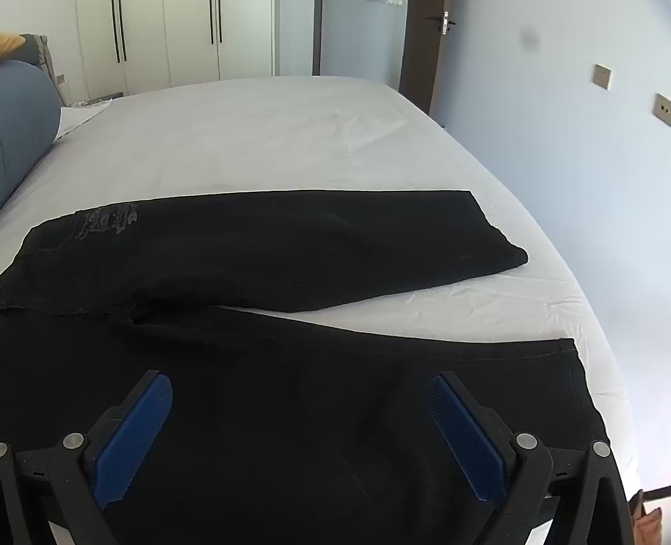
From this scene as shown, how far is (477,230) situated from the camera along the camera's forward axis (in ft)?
1.458

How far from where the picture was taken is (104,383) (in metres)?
0.224

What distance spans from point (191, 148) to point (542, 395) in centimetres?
76.2

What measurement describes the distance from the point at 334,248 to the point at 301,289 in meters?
0.076

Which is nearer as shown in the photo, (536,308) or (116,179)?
(536,308)

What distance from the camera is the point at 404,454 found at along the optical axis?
0.724 ft

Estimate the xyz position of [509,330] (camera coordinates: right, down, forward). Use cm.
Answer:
(20.4, 6.3, 32.1)

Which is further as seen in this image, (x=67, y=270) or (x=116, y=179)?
(x=116, y=179)

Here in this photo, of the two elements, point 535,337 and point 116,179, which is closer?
point 535,337

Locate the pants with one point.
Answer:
(288, 363)

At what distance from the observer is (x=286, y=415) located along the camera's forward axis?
237mm

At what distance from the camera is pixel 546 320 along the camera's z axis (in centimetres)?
33.8

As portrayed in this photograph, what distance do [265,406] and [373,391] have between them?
9.4cm

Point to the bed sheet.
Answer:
(258, 130)

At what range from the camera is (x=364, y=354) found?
0.922 feet

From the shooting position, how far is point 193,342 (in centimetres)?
26.8

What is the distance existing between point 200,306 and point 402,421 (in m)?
0.224

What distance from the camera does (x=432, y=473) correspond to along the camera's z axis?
20.9cm

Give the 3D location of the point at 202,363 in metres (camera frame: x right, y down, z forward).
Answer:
(-0.119, 0.081, 0.257)
